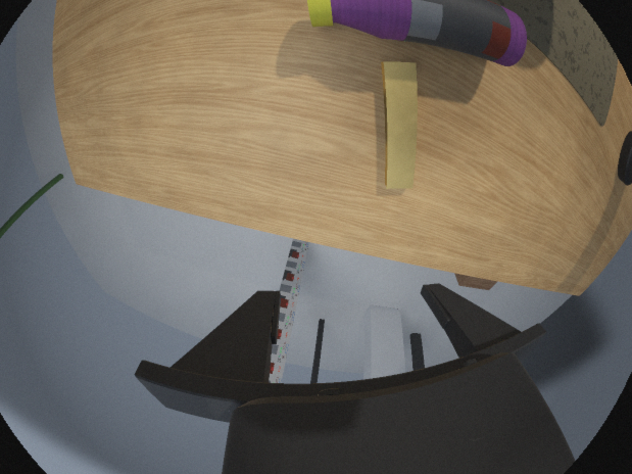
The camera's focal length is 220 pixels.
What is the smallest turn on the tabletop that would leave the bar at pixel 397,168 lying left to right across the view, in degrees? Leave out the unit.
83
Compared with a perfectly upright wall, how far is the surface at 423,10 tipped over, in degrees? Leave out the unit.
74
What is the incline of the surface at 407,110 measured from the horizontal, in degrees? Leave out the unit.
0
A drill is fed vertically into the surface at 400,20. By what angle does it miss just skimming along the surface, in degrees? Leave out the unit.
52
